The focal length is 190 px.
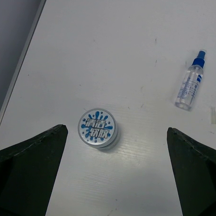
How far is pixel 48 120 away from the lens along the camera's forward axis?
1.300 ft

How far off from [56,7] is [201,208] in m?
0.537

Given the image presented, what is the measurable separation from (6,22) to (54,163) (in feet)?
1.463

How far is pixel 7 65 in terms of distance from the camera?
0.465 metres

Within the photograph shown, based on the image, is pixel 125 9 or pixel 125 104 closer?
pixel 125 104

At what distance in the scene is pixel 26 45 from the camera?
0.482m

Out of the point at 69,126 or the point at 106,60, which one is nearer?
the point at 69,126

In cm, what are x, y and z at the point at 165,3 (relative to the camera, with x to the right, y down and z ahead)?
(14.0, -25.3, 44.1)

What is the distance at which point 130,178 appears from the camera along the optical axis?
337 millimetres

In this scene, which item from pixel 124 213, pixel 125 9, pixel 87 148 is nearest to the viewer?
pixel 124 213

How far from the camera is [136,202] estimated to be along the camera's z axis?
0.324 m

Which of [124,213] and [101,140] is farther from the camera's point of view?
[124,213]

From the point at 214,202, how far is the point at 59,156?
106mm

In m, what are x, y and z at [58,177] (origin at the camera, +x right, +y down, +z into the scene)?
(-0.093, 0.132, 0.358)

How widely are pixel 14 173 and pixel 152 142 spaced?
0.969 feet

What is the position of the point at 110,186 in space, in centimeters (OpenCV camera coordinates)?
(0.4, 14.3, 33.9)

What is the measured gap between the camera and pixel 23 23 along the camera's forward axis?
501mm

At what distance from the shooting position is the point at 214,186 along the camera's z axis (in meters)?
0.068

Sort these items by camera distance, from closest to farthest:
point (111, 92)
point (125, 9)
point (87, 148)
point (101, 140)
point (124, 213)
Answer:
point (101, 140)
point (124, 213)
point (87, 148)
point (111, 92)
point (125, 9)

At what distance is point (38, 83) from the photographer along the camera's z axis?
42.7cm

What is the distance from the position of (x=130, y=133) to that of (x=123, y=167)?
0.215ft

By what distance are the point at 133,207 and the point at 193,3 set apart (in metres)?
0.468

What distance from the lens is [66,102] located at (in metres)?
0.402
